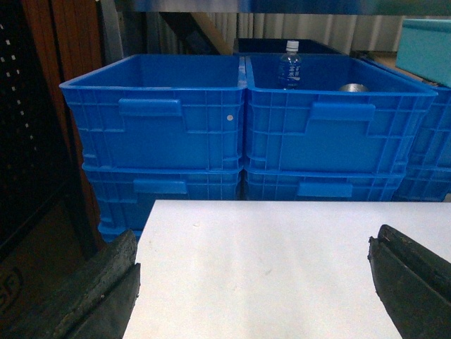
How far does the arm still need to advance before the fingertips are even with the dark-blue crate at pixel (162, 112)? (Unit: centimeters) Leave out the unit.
37.9
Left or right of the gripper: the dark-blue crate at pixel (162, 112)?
left
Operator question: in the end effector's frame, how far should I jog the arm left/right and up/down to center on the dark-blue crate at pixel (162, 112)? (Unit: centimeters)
left 11.9, down 7.8
